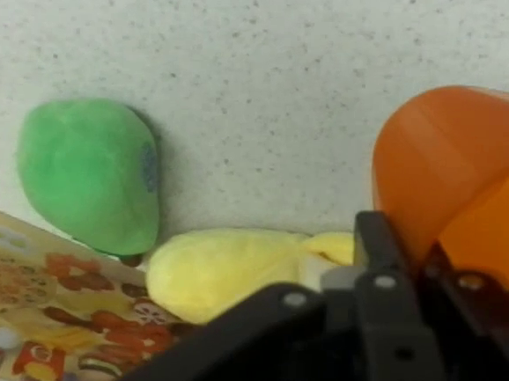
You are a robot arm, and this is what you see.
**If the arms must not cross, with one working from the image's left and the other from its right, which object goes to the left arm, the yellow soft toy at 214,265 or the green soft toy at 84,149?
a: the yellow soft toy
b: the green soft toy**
b

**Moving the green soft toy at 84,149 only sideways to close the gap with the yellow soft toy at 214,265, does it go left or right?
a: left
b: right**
b

